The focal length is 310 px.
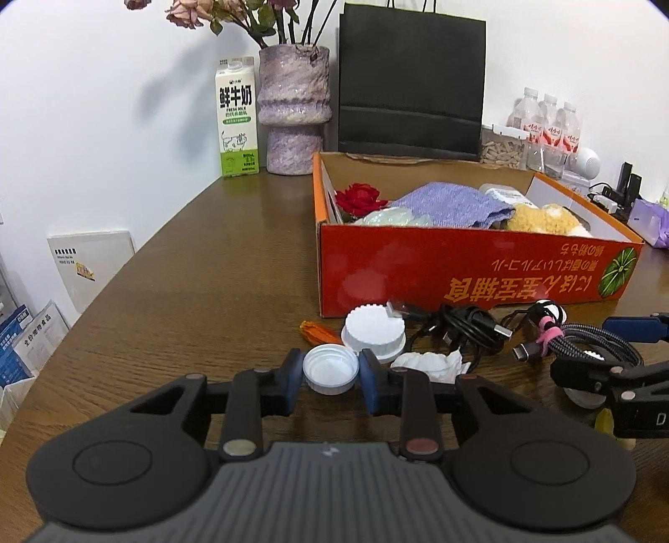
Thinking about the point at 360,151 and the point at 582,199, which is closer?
the point at 582,199

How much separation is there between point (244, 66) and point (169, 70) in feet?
0.727

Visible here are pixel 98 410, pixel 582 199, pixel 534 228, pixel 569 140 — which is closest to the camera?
pixel 98 410

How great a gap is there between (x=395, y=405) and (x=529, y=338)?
158mm

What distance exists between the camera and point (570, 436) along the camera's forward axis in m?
0.050

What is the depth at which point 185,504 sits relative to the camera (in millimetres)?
39

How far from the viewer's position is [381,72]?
0.433m

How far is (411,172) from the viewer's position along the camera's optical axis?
37.9 cm

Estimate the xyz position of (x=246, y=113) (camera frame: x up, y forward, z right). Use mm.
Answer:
(299, 492, -155)

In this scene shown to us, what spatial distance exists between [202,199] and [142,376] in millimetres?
340

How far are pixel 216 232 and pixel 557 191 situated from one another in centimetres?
44.4

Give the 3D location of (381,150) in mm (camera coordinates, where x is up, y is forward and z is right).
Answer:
(223, 504, 86)

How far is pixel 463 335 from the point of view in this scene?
18.1cm

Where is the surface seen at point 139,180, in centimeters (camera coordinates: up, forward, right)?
(25.0, 65.3, -48.7)

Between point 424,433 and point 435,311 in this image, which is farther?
point 435,311

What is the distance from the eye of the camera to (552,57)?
17.14 inches

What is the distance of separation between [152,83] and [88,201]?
40.0cm

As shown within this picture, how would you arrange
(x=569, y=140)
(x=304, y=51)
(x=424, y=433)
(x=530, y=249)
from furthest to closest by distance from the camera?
(x=569, y=140), (x=304, y=51), (x=530, y=249), (x=424, y=433)

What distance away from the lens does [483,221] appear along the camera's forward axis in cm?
25.7

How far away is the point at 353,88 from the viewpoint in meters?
0.451

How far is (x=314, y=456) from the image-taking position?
5.7cm

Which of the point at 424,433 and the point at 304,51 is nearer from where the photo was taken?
the point at 424,433

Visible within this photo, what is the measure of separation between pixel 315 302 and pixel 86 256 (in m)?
0.941
